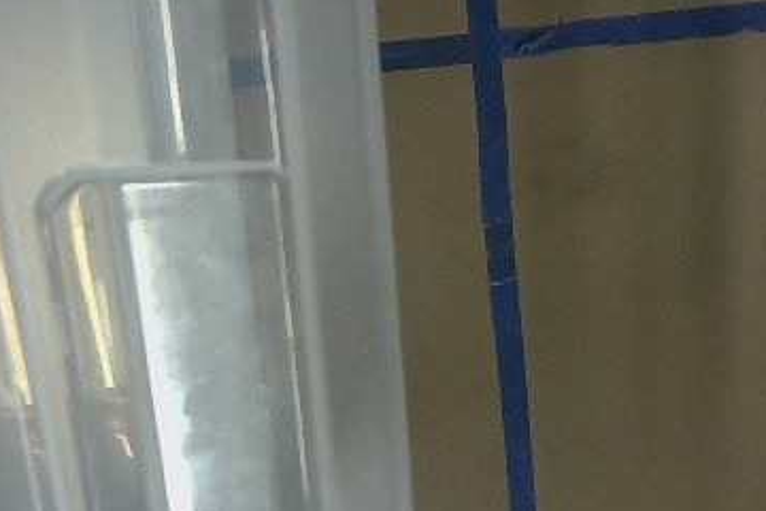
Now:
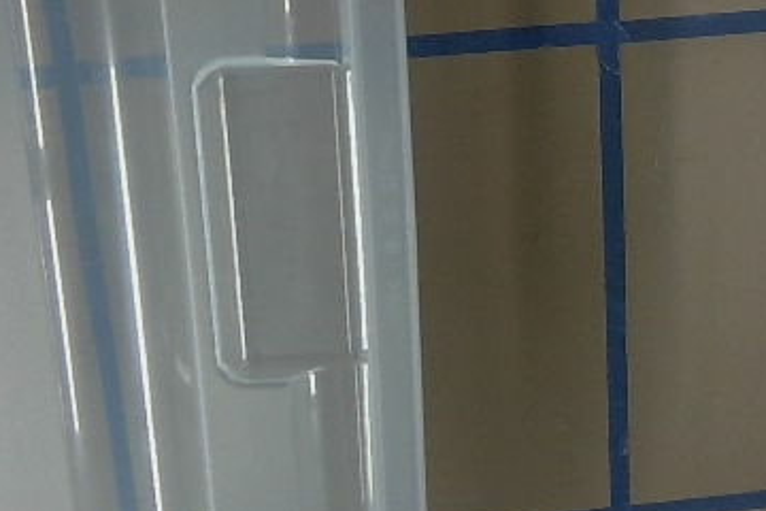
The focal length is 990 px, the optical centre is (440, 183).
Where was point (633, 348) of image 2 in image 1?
out of view
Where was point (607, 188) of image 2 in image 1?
out of view
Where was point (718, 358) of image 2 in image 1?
out of view
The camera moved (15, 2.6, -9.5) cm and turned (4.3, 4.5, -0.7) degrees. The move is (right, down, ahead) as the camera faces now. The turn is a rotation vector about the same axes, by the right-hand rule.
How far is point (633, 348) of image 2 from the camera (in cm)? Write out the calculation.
In image 1: out of view, so can't triangulate
Estimated depth ≈ 47.8 cm
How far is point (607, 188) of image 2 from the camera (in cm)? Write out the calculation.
In image 1: out of view, so can't triangulate
Estimated depth ≈ 45.9 cm
